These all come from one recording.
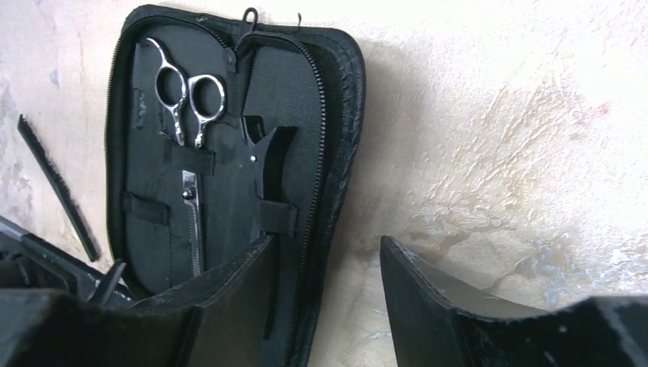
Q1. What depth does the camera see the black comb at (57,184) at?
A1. About 32.7 cm.

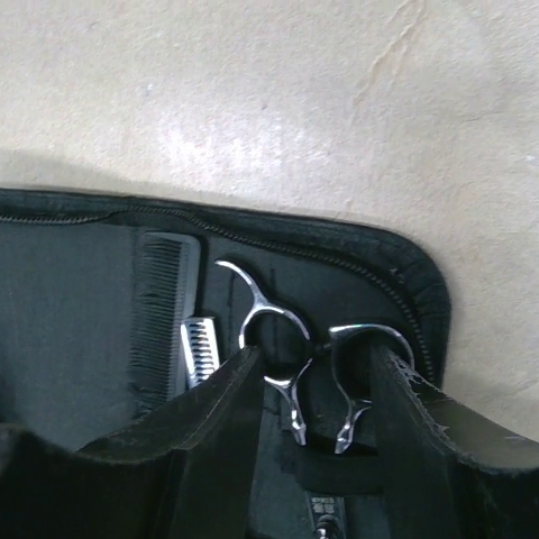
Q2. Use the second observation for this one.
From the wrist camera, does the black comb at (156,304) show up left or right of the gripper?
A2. The answer is left.

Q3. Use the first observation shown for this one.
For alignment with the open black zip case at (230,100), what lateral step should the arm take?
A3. For the open black zip case at (230,100): 5.5 cm left.

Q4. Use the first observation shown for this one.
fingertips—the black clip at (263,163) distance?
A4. Approximately 5.1 cm.

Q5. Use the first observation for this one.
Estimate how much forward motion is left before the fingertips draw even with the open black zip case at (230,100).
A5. 8.5 cm from the fingertips.

